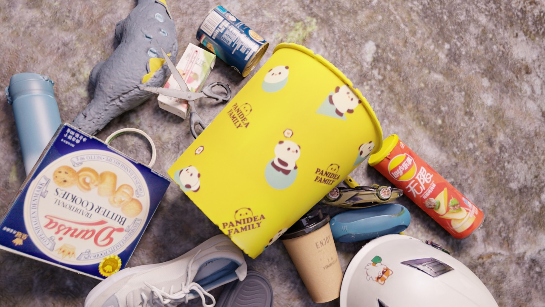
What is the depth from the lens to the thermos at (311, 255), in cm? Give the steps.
Opposite edges: (297, 220), (337, 297)
Physical span across the view ≈ 14.3 cm
Span in pixels = √((337 − 297)² + (297 − 220)²) = 87 px
Focal length ≈ 390 px
Depth = focal length × physical span / span in pixels = 390 × 14.3 / 87 = 64.1 cm
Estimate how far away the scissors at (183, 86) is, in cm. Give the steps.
Opposite edges: (160, 48), (223, 101)
Physical span across the view ≈ 13.6 cm
Span in pixels = √((223 − 160)² + (101 − 48)²) = 82 px
Depth = focal length × physical span / span in pixels = 390 × 13.6 / 82 = 64.7 cm
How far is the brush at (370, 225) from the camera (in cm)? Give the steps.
Opposite edges: (331, 230), (410, 216)
Physical span across the view ≈ 13.8 cm
Span in pixels = √((410 − 331)² + (230 − 216)²) = 80 px
Depth = focal length × physical span / span in pixels = 390 × 13.8 / 80 = 67.3 cm
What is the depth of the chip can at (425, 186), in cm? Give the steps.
Opposite edges: (381, 148), (476, 229)
Physical span across the view ≈ 22.7 cm
Span in pixels = √((476 − 381)² + (229 − 148)²) = 125 px
Depth = focal length × physical span / span in pixels = 390 × 22.7 / 125 = 70.8 cm
